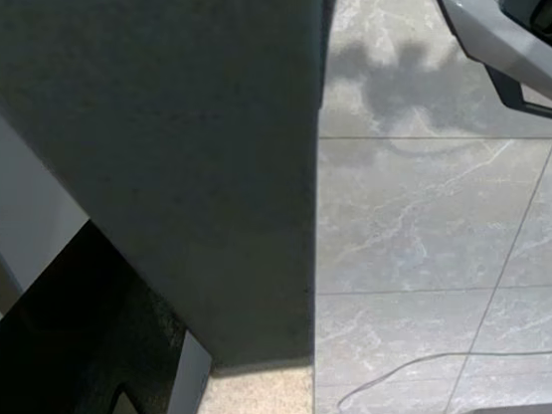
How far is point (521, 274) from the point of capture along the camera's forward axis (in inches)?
54.71

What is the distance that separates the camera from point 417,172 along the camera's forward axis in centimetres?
118.1

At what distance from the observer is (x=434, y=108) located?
41.60 inches

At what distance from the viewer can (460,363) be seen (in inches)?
68.26

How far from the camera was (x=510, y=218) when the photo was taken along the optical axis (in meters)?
1.24

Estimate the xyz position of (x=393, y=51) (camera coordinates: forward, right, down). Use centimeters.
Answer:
(98.0, 18.5, -24.6)

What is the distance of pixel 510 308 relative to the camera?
59.08 inches

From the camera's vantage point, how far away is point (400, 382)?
184.8 centimetres

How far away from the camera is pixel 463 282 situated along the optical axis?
4.698ft

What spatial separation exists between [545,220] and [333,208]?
0.44 metres

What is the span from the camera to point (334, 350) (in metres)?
1.73

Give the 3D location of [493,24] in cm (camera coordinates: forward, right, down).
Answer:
(69.0, 25.0, -21.1)

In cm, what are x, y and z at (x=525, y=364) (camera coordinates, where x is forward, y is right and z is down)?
(170.4, 69.1, 44.3)
